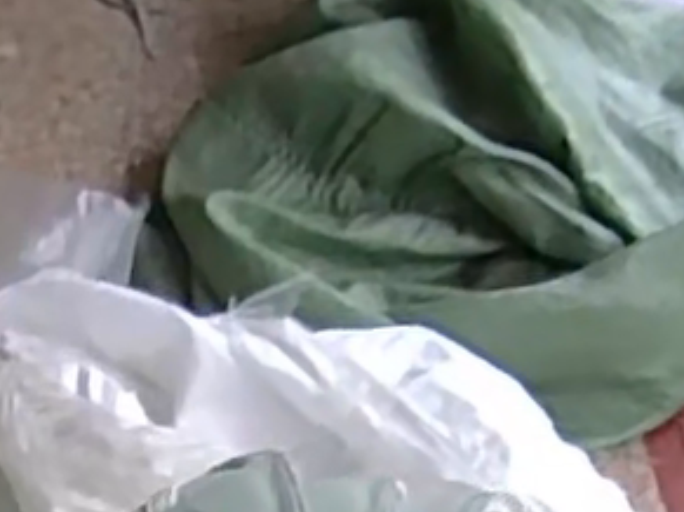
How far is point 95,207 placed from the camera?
107.7cm

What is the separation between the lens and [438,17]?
1407mm

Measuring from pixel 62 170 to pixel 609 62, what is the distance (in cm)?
53.9

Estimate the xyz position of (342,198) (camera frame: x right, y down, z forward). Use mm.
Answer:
(0, -50, 1293)

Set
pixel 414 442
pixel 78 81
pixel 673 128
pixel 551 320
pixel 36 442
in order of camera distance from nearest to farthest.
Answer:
1. pixel 36 442
2. pixel 414 442
3. pixel 551 320
4. pixel 673 128
5. pixel 78 81

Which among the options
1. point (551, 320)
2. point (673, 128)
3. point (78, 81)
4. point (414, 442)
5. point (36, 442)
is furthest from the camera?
point (78, 81)

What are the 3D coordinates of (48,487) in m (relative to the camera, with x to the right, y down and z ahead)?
(-0.149, 0.117, 0.738)

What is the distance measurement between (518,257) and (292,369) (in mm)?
348

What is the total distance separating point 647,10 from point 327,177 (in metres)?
0.422

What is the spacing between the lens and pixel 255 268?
118.0 centimetres

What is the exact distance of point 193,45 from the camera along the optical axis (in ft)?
5.279

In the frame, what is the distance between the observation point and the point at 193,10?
5.492 feet

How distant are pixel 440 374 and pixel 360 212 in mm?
300

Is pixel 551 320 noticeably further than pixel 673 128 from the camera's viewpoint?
No

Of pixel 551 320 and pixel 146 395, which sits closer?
pixel 146 395

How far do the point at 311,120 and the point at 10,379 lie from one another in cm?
60.9

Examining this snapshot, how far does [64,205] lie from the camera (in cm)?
106.9

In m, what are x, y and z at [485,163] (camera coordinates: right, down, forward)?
(0.121, -0.078, 1.251)

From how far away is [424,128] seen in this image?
125.9 cm

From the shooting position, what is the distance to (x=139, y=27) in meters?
1.633

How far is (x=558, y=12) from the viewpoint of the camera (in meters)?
1.449

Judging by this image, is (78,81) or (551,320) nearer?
(551,320)

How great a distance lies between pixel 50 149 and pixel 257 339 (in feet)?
1.807
